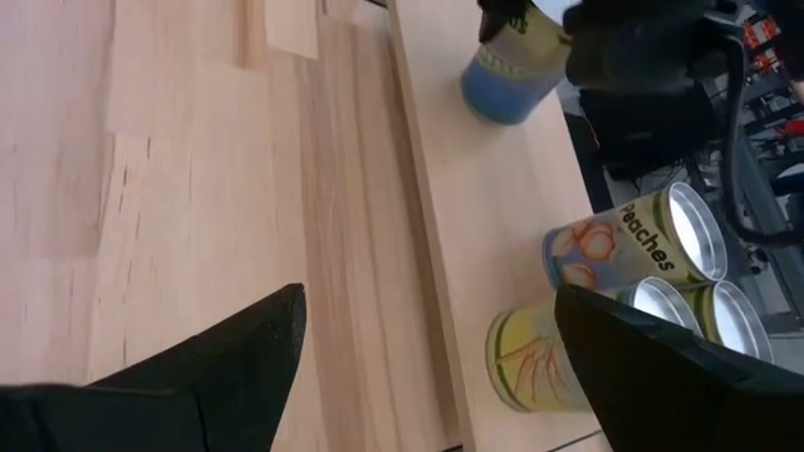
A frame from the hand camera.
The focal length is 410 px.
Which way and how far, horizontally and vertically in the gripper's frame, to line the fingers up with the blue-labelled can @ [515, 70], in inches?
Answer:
Move 2.8 inches right and 2.3 inches up.
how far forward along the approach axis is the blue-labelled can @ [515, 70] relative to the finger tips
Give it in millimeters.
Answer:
About 214 millimeters along the axis.
